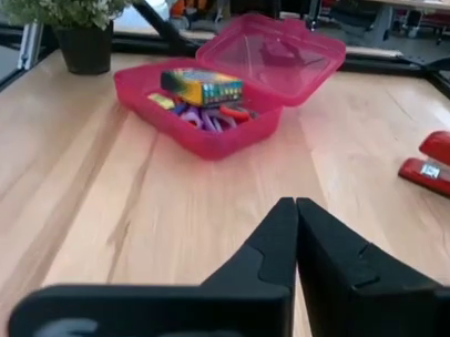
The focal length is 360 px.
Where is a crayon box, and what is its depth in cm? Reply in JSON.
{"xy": [203, 85], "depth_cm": 44.8}
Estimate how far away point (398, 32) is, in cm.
382.7
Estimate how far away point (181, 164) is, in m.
0.397
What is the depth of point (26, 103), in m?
0.470
